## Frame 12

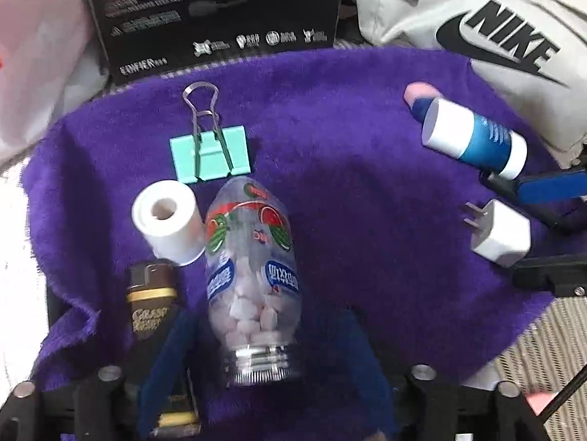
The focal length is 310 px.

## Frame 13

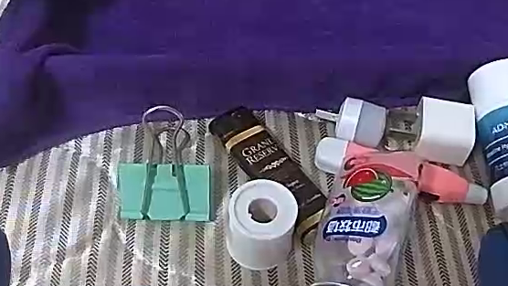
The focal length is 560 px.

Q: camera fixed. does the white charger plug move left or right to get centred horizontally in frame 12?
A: left
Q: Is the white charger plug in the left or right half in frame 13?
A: right
